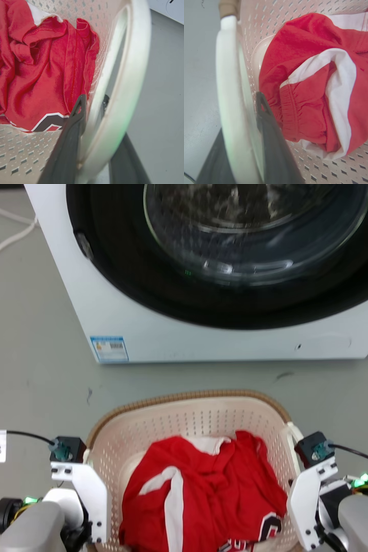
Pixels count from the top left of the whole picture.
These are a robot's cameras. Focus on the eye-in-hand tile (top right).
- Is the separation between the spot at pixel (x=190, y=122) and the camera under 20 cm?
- No.
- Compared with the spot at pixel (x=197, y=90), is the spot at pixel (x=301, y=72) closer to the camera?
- Yes.
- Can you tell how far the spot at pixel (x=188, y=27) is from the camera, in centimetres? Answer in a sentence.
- The photo places the spot at pixel (x=188, y=27) at a depth of 36.6 cm.
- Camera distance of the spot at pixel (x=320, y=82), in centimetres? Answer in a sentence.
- From the viewpoint of this photo, the spot at pixel (x=320, y=82) is 18.9 cm away.
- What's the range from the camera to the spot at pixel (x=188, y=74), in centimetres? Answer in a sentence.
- The spot at pixel (x=188, y=74) lies at roughly 29.1 cm from the camera.
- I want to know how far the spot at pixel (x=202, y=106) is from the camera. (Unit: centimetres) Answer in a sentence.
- Looking through the camera, the spot at pixel (x=202, y=106) is about 28.4 cm away.
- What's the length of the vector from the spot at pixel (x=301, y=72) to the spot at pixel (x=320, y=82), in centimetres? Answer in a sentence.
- A straight line from the spot at pixel (x=301, y=72) to the spot at pixel (x=320, y=82) would be 3.1 cm long.
